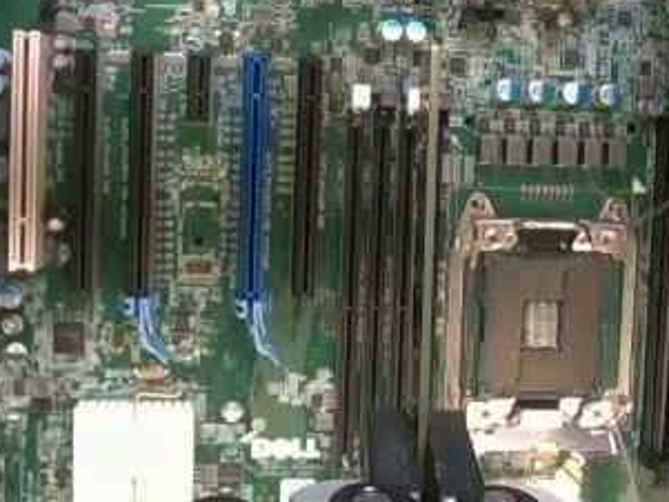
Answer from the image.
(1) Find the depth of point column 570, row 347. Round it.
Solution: 0.36 m
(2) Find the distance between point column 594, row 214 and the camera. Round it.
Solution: 0.35 m
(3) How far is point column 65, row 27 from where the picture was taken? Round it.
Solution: 0.32 m
